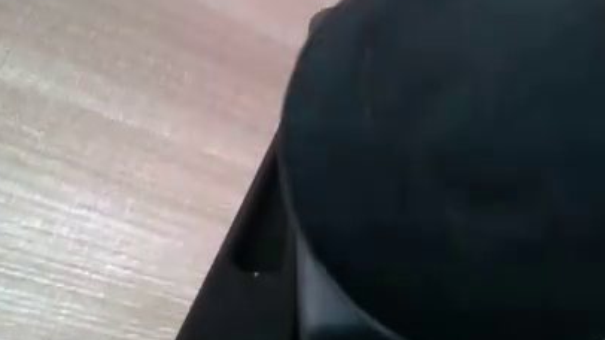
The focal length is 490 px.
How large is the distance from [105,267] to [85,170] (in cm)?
5.2

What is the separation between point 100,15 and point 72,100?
5.8cm

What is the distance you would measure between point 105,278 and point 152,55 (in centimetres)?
13.4

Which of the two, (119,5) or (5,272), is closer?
(5,272)

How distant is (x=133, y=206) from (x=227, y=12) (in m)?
0.154

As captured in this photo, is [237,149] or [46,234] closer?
[46,234]

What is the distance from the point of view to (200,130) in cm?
31.0

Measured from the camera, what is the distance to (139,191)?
0.924 feet

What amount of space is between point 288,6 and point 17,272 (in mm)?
258

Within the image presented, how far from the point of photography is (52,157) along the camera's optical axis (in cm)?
26.3

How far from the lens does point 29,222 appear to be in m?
0.250

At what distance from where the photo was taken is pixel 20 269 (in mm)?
243

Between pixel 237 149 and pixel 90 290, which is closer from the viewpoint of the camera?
pixel 90 290

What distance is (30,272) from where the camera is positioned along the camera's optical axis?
0.802ft

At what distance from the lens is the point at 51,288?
0.811 feet

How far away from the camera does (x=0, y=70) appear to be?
259 millimetres

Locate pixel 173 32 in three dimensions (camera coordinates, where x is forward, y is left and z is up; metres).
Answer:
(0.318, 0.083, 0.090)

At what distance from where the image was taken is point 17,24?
269 mm

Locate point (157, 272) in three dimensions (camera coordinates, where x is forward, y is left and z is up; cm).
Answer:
(27.5, 7.8, -5.5)

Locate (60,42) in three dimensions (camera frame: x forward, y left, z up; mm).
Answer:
(279, 134, 71)

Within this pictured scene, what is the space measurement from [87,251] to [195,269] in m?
0.058
